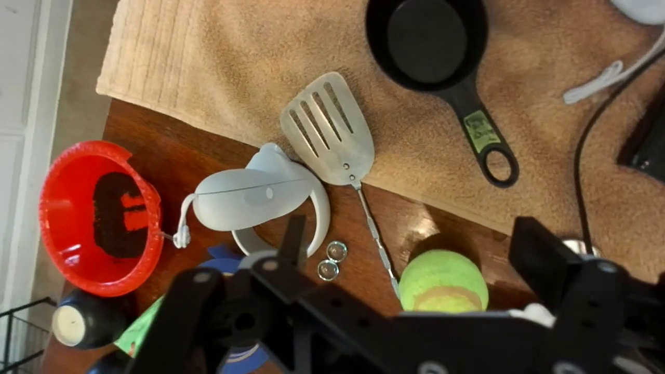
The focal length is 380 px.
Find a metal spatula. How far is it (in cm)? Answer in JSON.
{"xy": [333, 129], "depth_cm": 31.5}
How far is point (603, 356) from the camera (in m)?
0.072
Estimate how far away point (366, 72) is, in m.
0.318
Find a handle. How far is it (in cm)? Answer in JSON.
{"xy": [467, 104], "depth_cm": 26.5}
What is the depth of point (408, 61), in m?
0.305
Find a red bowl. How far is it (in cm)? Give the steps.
Pixel: (48, 218)
Endpoints: (93, 141), (107, 296)
Span in pixels = sqrt((107 - 93)^2 + (296 - 141)^2) = 156 px
True span: about 14.6 cm
Depth = focal length * true span / span in pixels = 380 * 14.6 / 156 = 35.6 cm
